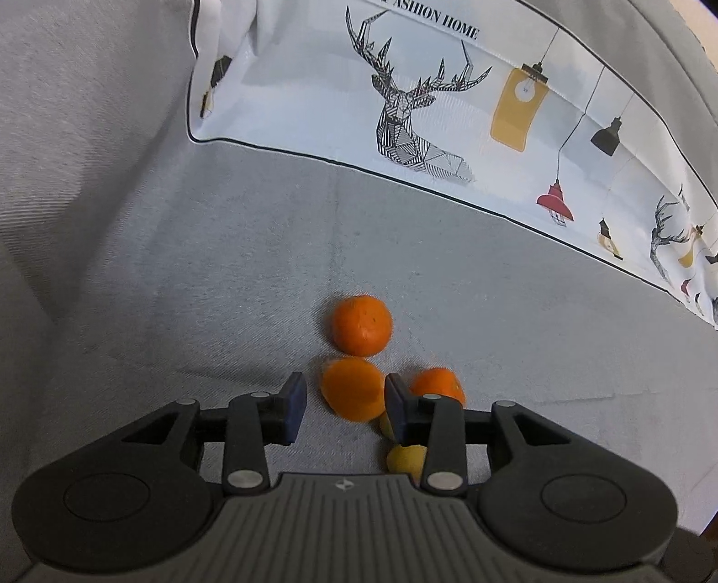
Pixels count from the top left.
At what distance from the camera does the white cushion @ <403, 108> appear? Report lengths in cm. 36.1
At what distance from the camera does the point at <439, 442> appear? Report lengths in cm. 7.4
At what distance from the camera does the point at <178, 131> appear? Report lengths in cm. 23.4
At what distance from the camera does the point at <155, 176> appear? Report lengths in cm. 21.8
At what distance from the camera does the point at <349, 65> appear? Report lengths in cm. 32.1
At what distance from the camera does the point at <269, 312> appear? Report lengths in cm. 21.7
